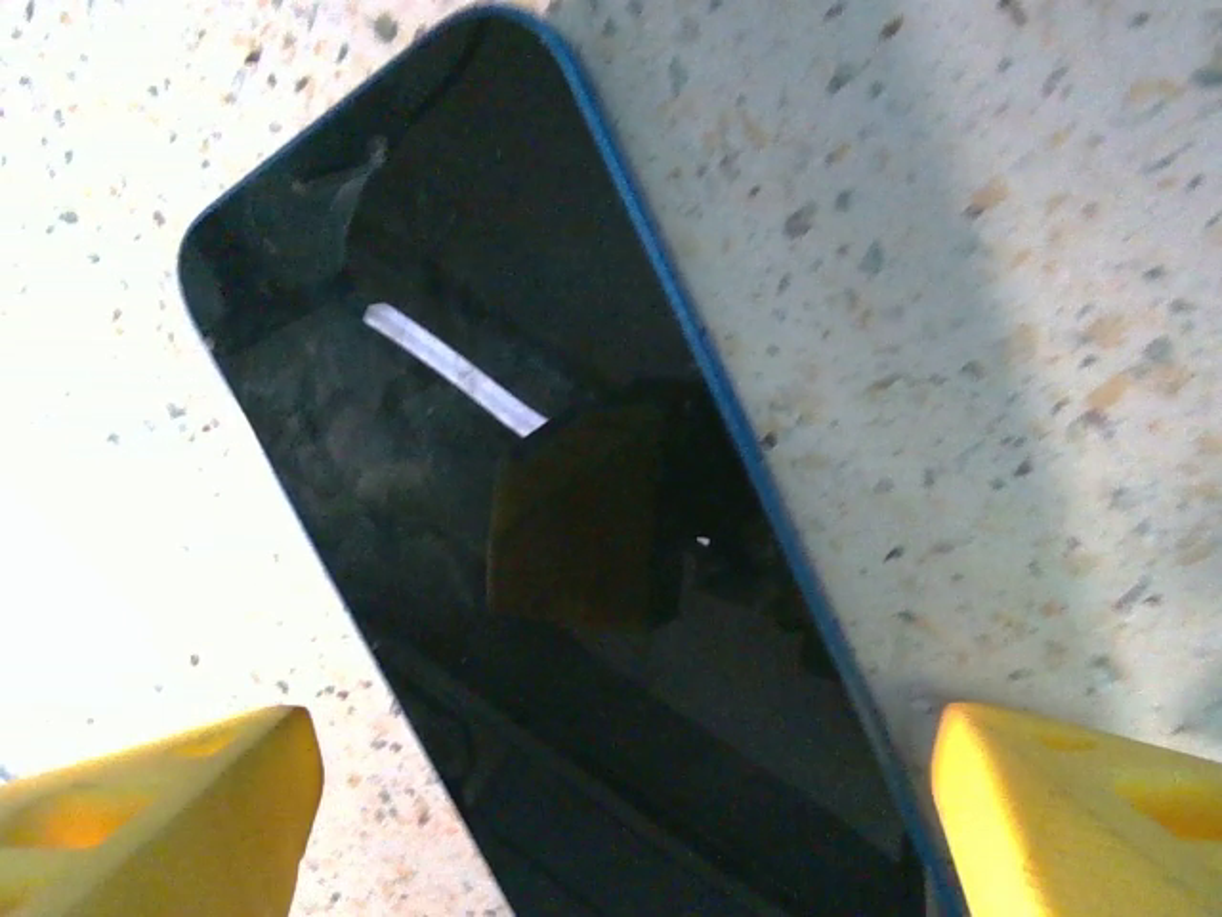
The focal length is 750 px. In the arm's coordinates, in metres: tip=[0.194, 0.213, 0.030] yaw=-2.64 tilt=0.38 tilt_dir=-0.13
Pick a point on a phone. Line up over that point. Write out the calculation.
Phone: pixel (447, 323)
Spot straight below the gripper: (664, 669)
Offset right in the picture ~ -0.033 m
Offset up in the picture ~ 0.051 m
Picture right, in the arm's axes = (cos(yaw), sin(yaw)) = (cos(-2.64), sin(-2.64)) = (-0.877, -0.481)
Picture up, in the arm's axes = (-sin(yaw), cos(yaw)) = (0.481, -0.877)
Move = offset right * picture right + offset up * picture up = -0.033 * (-0.877, -0.481) + 0.051 * (0.481, -0.877) = (0.053, -0.029) m
Goal = tip + move = (0.194, 0.213) + (0.053, -0.029) = (0.247, 0.184) m
Length of the move = sqrt(0.053**2 + (-0.029)**2) = 0.060 m
Lined up already (within 0.02 m)? 0.060 >= 0.02, so no
